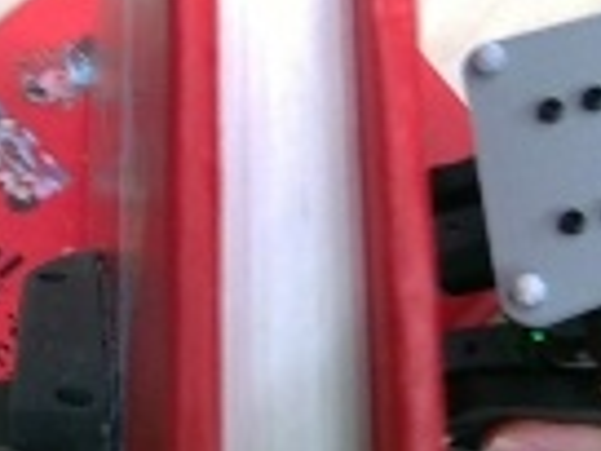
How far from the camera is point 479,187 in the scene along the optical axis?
0.24m

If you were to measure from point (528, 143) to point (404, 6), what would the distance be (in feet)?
0.40

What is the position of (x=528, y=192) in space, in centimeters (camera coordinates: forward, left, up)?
(18.0, -3.8, 0.5)

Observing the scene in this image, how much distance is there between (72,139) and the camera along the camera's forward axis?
291mm

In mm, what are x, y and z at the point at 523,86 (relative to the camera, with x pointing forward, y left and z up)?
(185, -38, 24)

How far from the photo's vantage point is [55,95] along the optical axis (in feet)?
0.95

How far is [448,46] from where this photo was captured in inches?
14.43

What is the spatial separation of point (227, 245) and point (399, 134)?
0.49 inches

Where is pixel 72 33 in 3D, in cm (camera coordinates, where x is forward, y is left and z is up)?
(29.6, 7.1, 6.0)

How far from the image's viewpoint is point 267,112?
6.3 centimetres

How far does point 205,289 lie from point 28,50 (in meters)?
0.25

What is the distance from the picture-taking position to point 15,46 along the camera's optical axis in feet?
0.95

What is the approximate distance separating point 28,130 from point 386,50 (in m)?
0.24

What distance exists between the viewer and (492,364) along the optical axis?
0.759ft

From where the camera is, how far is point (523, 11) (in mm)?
378

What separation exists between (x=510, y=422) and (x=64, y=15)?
0.17 m

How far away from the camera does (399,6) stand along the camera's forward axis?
6.4cm
